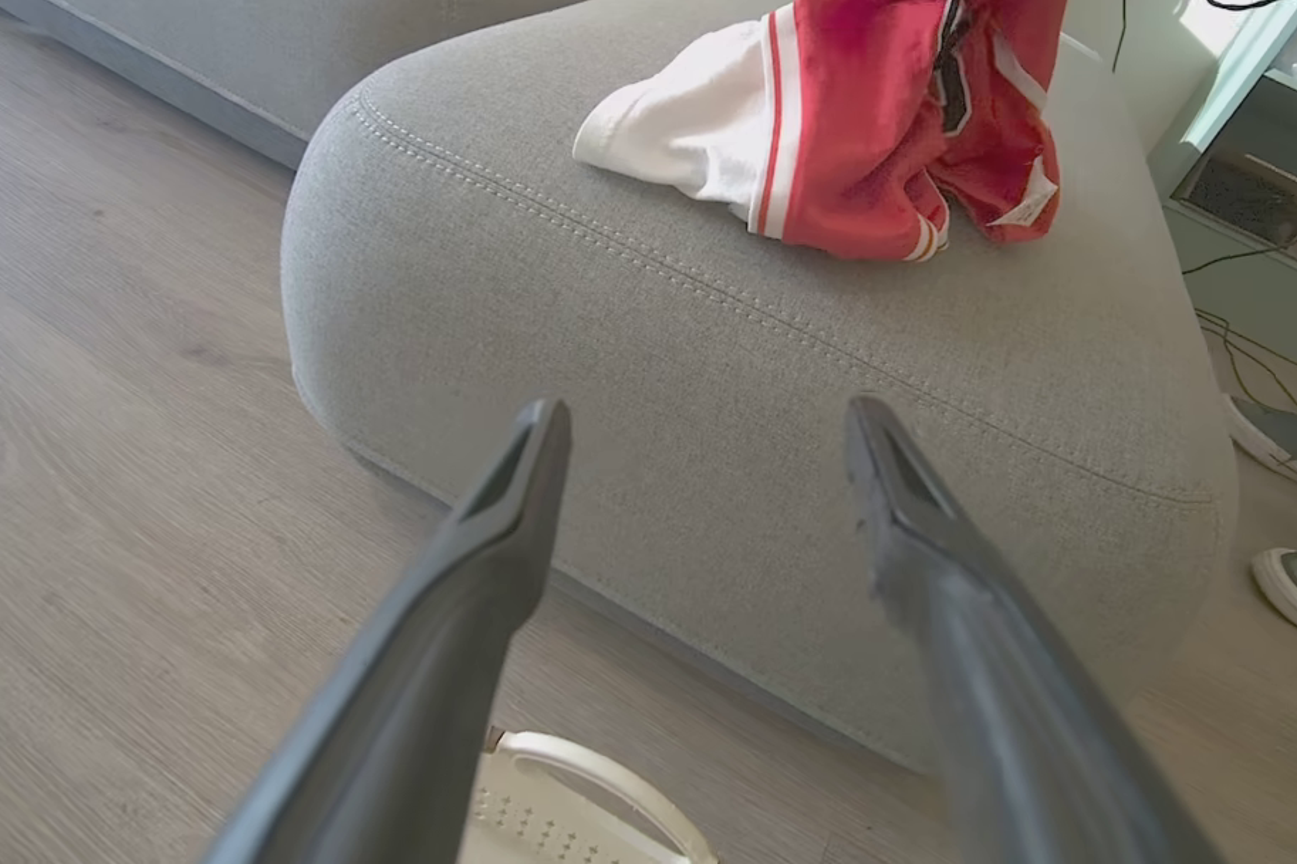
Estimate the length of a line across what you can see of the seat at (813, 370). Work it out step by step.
Actual span ~ 52.1 cm
Edges: (406, 483), (1179, 270)
Span in pixels = sqrt((1179 - 406)**2 + (483 - 270)**2) = 802 px
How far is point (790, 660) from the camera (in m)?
0.393
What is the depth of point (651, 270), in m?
0.334
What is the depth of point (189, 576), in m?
0.470
